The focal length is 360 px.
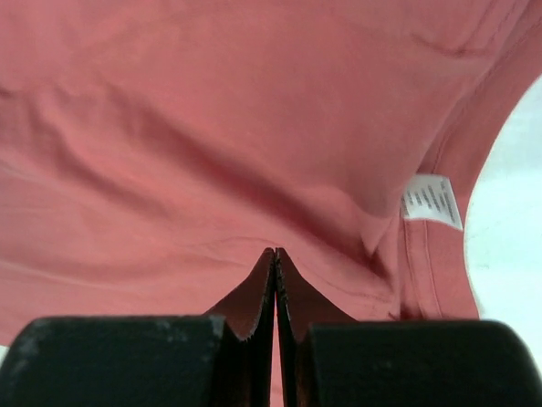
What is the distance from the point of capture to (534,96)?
134 mm

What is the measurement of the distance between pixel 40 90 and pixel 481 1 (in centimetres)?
19.2

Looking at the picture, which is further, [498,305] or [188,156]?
[498,305]

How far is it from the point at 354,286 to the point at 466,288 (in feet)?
0.200

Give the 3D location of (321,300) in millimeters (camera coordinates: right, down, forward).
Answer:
(12, 24, 88)

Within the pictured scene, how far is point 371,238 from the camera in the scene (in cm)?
18.2

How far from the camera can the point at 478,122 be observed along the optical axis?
142mm

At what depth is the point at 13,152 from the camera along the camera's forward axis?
0.640 ft

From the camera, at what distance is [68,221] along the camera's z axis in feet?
0.753

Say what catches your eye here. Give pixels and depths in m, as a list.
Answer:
- white label (432, 200): 0.164 m

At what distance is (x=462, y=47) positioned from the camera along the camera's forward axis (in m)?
0.124

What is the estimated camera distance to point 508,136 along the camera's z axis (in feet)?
0.473

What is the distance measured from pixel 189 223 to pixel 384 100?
11.8cm

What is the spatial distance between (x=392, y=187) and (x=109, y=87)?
0.455ft

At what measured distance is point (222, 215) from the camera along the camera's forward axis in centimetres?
18.7

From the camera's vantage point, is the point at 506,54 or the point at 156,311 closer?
the point at 506,54

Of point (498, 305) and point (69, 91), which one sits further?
point (498, 305)

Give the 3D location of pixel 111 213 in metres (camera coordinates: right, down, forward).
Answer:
(-0.092, 0.006, 0.209)
